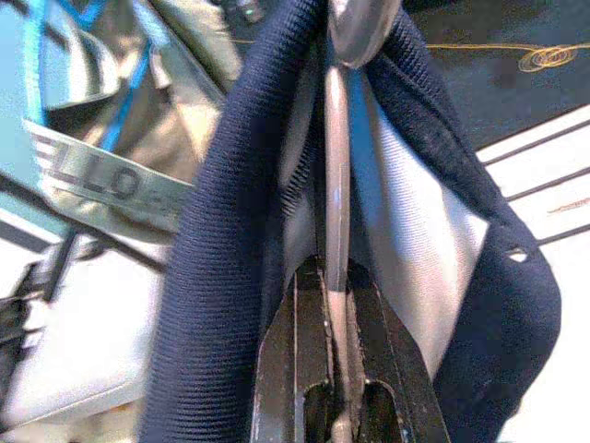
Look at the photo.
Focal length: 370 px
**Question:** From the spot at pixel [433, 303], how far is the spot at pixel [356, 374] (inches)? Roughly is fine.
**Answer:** I'd say 2 inches.

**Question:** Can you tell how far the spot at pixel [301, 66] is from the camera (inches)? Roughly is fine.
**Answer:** Close to 3 inches.

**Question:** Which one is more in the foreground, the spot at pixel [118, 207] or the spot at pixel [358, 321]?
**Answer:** Going with the spot at pixel [358, 321].

